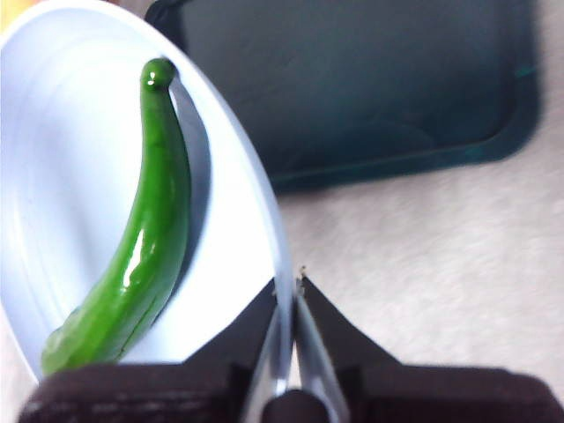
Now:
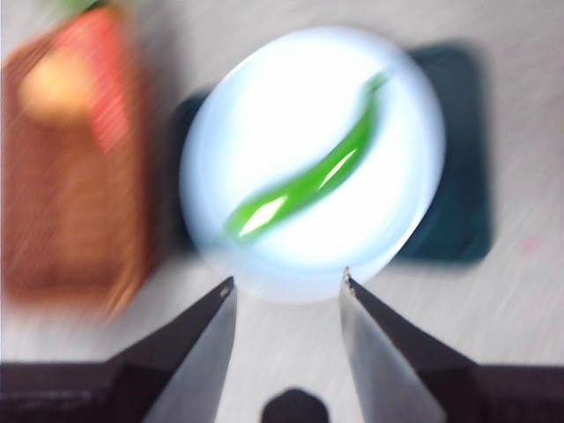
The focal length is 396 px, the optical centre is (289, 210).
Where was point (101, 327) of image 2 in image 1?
hidden
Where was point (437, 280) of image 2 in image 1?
[467, 178]
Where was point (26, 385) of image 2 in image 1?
on the gripper
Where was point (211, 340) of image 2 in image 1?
on the gripper
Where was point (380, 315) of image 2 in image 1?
on the gripper
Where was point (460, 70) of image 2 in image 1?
out of view
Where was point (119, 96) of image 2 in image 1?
hidden
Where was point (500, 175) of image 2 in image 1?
[540, 17]
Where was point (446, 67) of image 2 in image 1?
out of view
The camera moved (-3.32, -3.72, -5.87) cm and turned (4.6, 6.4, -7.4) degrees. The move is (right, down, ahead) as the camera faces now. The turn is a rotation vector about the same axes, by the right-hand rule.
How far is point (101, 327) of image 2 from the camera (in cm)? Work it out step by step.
Same point in image 1: hidden, so can't triangulate
Depth by eye ~ 41.0 cm
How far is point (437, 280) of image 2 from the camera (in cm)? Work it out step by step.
Same point in image 1: (467, 178)
Lens distortion: small
Corrected for the turn = (467, 178) rotated by (-4.6, -6.4, 7.4) degrees = (417, 230)
Parallax in y = 230 - 280 = -50 px
Pixels from centre = 230 - 210 = 20 px
Depth = (focal length * move down - pixels from centre * move ahead) / parallax = (396 * (-3.72) - 20 * (-5.87)) / (-50) = (-1473.12 - (-117.4)) / (-50) = -1355.72 / (-50) = 27.1 cm
